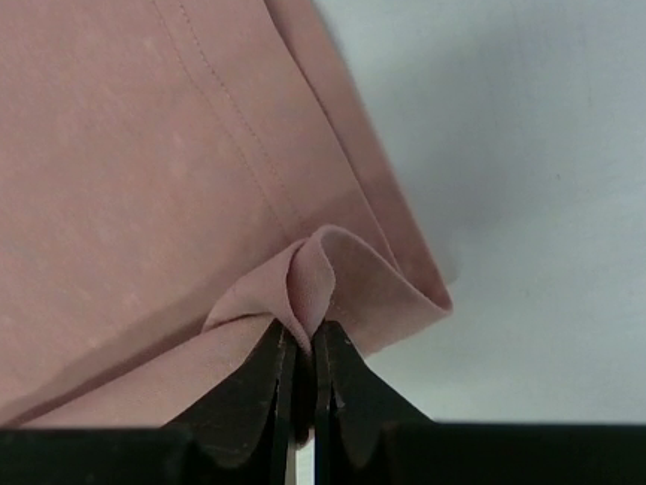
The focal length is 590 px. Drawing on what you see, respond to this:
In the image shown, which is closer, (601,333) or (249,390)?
(249,390)

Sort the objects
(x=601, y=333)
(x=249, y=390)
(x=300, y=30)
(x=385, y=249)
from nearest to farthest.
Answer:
(x=249, y=390), (x=300, y=30), (x=385, y=249), (x=601, y=333)

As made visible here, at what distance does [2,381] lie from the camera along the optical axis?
0.170 metres

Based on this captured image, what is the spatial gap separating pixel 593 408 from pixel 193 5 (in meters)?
0.180

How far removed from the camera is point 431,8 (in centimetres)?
15.5

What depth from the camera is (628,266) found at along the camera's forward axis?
18.4 centimetres

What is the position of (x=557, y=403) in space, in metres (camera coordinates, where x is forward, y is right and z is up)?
(0.202, 0.080, -0.055)

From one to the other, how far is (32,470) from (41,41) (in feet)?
0.407

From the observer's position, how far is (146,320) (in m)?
0.161

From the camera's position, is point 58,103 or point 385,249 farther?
point 385,249

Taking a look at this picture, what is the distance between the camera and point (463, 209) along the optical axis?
0.575ft

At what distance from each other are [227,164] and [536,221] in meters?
0.095

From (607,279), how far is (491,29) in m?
0.086

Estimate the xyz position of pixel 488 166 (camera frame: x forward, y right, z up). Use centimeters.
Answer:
(17.1, 4.8, 2.2)

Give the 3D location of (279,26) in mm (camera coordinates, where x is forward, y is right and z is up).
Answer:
(133, -10, 49)

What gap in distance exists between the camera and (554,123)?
0.167m

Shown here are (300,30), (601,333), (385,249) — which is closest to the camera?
(300,30)

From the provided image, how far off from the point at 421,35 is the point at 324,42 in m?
0.035

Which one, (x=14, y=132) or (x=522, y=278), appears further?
(x=522, y=278)

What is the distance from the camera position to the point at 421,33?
157 millimetres

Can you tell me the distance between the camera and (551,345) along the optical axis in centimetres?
19.4

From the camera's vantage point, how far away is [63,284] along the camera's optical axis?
0.154 m

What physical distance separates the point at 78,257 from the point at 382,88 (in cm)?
9.3
